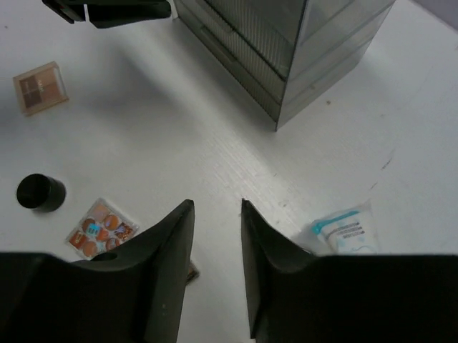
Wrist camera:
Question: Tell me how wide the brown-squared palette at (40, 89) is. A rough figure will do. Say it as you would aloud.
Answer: Three inches.

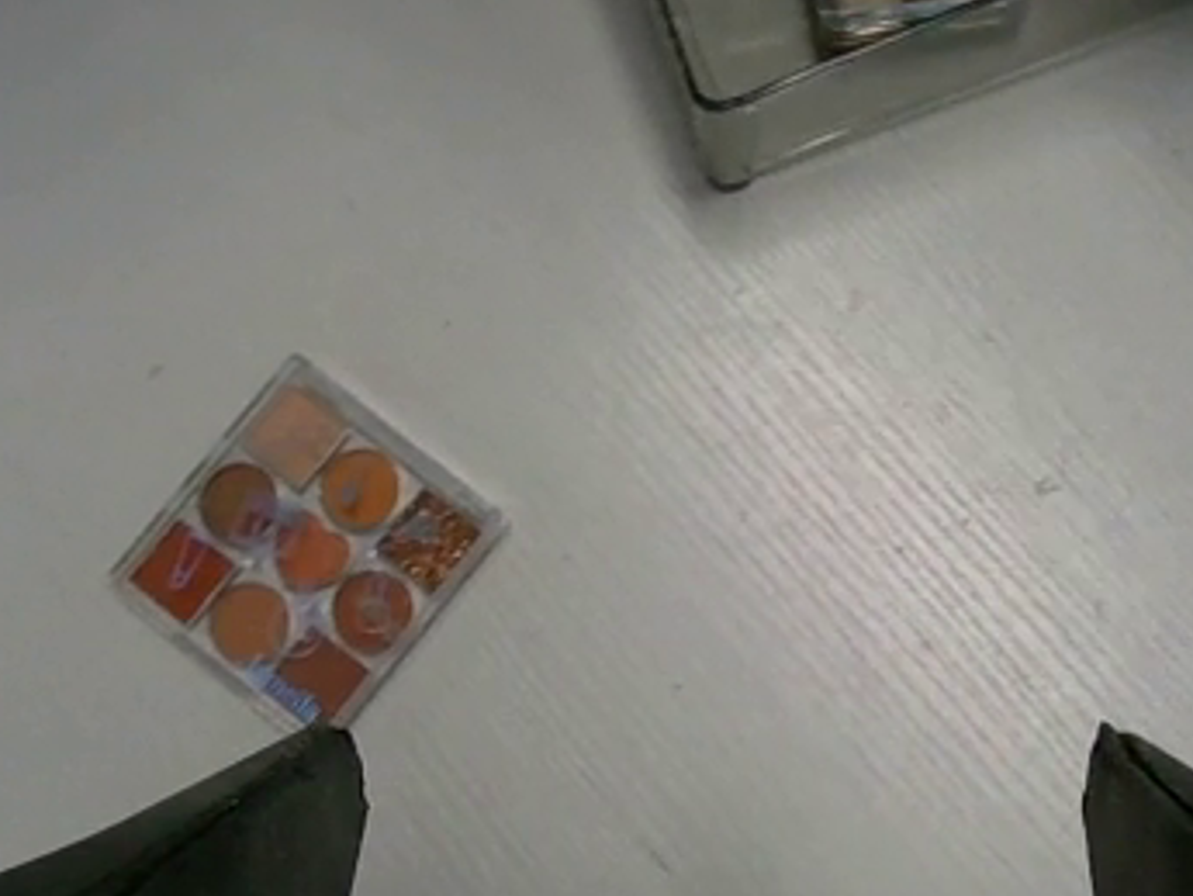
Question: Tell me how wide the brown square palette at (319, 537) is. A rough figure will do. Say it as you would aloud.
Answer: Three inches.

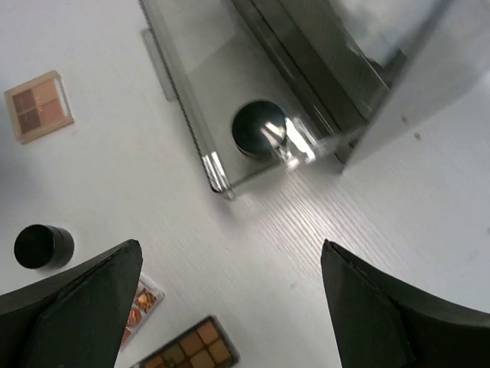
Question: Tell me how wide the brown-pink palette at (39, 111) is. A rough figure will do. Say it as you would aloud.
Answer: Three inches.

